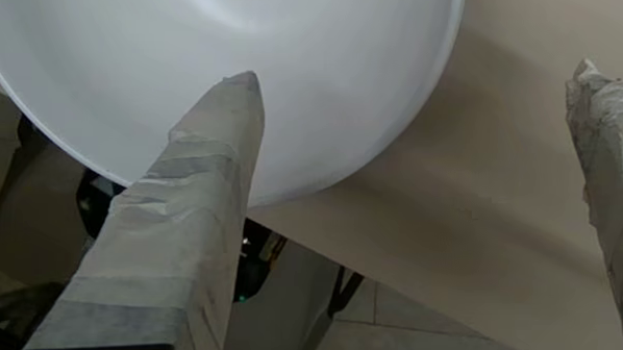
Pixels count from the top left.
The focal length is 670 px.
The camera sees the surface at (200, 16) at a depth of 19 centimeters.
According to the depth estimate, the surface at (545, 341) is 23 centimeters from the camera.
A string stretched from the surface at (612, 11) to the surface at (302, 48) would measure 9 centimeters.
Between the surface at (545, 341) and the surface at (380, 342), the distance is 122 centimeters.
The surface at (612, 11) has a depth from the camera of 18 centimeters.
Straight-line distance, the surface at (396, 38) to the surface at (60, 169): 95 centimeters.
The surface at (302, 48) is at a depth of 20 centimeters.
